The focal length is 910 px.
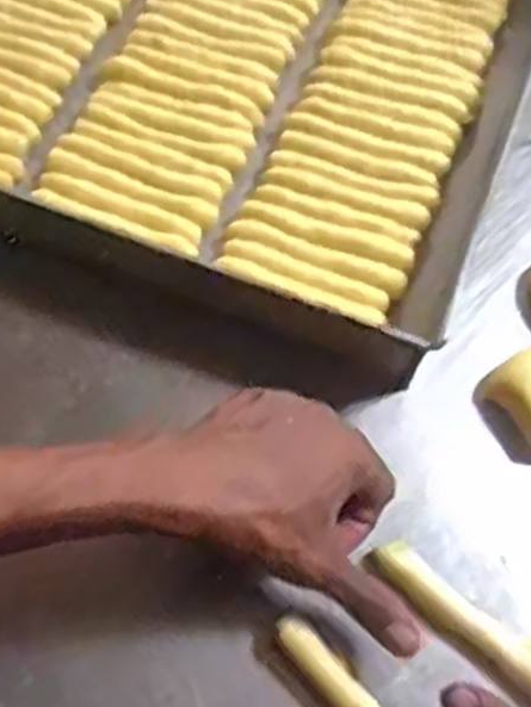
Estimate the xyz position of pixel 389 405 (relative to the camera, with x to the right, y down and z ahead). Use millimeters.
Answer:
(69, 29, 515)

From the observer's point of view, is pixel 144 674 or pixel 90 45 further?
pixel 90 45

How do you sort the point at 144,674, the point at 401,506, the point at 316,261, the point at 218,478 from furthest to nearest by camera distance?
the point at 316,261 → the point at 401,506 → the point at 144,674 → the point at 218,478

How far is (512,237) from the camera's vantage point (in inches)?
22.51

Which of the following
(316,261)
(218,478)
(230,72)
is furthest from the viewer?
(230,72)

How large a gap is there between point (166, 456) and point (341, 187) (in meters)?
0.254

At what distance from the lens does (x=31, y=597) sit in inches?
17.55

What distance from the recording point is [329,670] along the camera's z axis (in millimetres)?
427

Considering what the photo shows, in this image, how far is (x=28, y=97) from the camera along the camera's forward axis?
0.581m

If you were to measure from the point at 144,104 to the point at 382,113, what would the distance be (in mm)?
152

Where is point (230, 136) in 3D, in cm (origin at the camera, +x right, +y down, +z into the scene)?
(-2.3, -13.7, 57.7)

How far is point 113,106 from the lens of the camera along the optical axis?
0.572 metres

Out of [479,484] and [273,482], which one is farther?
[479,484]

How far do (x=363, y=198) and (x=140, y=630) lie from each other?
288 mm

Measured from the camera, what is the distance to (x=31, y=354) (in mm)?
532

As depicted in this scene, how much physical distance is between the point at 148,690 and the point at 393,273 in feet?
0.877

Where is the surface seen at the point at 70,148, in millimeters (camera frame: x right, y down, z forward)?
(-121, -128, 559)

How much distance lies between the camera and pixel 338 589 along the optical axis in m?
0.423

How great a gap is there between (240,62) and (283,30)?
4.4 cm

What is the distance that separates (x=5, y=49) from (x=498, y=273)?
1.141 feet

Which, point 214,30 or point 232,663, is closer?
point 232,663

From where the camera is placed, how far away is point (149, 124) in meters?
0.572

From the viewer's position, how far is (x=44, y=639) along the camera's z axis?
0.444 m
